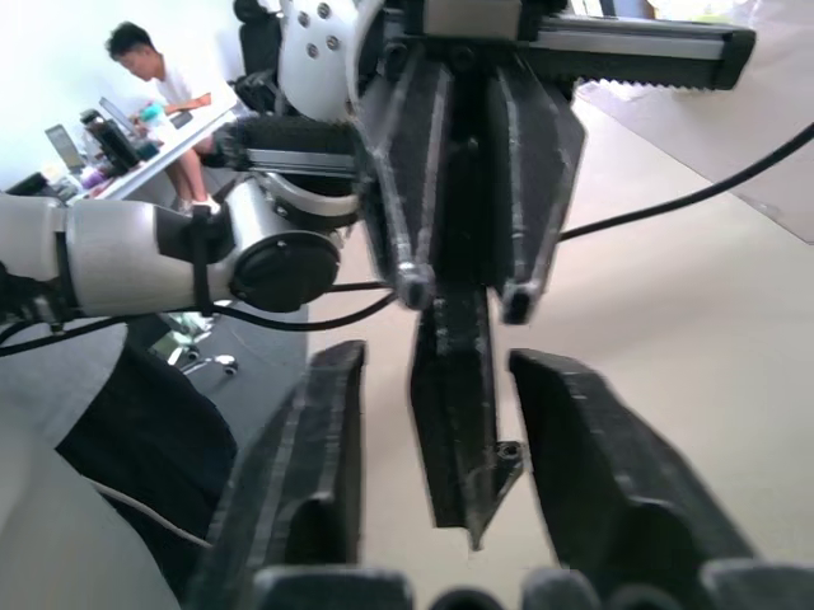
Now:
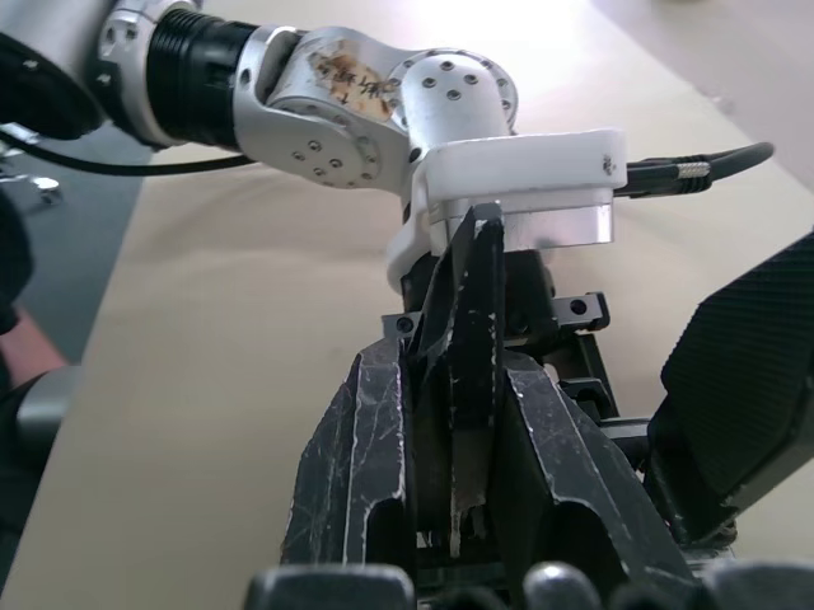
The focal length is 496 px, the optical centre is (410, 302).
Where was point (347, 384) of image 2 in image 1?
on the gripper
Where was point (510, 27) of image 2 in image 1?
hidden
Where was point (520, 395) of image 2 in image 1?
on the gripper
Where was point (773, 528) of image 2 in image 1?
out of view
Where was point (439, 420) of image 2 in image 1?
on the gripper
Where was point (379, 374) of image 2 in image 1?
on the gripper
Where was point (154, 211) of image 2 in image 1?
hidden
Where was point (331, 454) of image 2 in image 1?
on the gripper
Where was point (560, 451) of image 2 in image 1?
on the gripper
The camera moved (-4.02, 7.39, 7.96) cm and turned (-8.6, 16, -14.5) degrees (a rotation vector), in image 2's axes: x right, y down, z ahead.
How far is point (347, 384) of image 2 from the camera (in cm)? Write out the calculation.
In image 1: it moves with the camera, so can't triangulate
Depth ≈ 7.6 cm
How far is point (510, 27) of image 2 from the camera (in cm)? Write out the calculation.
In image 1: hidden, so can't triangulate
Depth ≈ 41.1 cm
